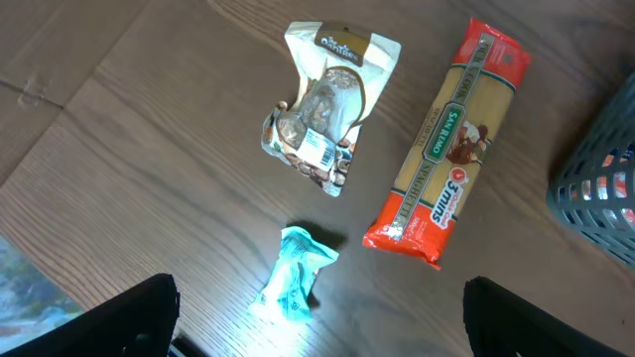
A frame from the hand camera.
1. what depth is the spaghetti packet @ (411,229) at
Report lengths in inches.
15.0 inches
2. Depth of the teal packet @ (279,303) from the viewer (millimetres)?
375 millimetres
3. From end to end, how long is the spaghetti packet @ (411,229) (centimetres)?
30.6 centimetres
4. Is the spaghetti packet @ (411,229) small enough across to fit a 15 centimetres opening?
yes
